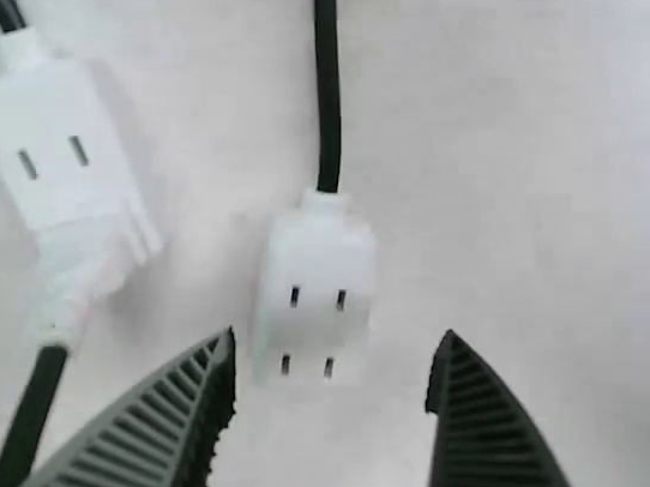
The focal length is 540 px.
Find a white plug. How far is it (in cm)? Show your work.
Location: (318, 275)
Opposite edges: (260, 282), (371, 298)
Size in the image = √((371 − 260)² + (298 − 282)²) = 112 px
Actual size ≈ 3.1 cm
Depth = focal length × actual size / size in the image = 540 × 3.1 / 112 = 14.9 cm
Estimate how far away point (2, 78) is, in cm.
12.2
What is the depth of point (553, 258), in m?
0.16
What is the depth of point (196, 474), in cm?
9.4
